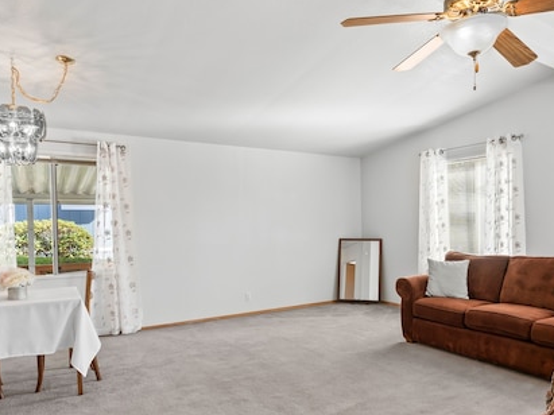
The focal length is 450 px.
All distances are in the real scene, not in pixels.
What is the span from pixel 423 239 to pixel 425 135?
4.66ft

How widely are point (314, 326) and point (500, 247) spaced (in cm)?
234

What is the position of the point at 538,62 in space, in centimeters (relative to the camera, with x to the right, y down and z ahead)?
(246, -137, 408)

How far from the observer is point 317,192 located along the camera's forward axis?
686 cm

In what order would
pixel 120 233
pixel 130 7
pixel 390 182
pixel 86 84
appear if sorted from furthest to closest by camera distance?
pixel 390 182 > pixel 120 233 > pixel 86 84 > pixel 130 7

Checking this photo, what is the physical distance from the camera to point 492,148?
4.99 m

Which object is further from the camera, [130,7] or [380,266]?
[380,266]

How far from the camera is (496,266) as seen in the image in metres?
4.37

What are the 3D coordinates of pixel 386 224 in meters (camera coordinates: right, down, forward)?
(1.66, 0.26, 6.73)

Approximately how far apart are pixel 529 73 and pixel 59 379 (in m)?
5.13

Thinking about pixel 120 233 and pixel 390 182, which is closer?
pixel 120 233

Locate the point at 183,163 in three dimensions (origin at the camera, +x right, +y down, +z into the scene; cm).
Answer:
(-113, -54, 591)

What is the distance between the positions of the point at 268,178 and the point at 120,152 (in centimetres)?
193

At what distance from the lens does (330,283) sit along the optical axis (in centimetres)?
693

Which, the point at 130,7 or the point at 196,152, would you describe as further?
the point at 196,152

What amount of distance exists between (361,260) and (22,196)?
172 inches

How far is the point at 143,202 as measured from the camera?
5.66 metres

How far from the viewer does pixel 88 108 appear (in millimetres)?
4751

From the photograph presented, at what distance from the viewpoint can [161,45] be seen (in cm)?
357

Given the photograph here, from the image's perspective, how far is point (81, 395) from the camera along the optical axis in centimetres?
345

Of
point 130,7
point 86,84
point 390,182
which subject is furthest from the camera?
point 390,182

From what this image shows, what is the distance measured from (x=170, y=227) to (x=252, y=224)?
1109 millimetres

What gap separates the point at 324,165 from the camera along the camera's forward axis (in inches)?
273
